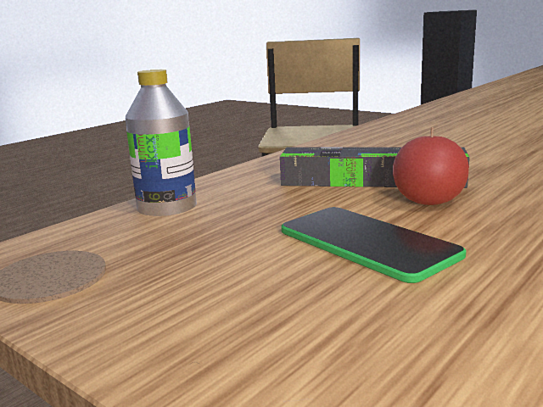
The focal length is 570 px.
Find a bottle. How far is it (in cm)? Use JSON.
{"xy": [159, 148], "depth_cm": 58.3}
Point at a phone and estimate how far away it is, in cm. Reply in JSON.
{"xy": [375, 243], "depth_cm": 48.7}
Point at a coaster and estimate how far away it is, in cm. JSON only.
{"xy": [50, 276], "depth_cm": 46.5}
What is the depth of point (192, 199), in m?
0.622
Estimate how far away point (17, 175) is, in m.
3.887
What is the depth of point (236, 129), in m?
5.058
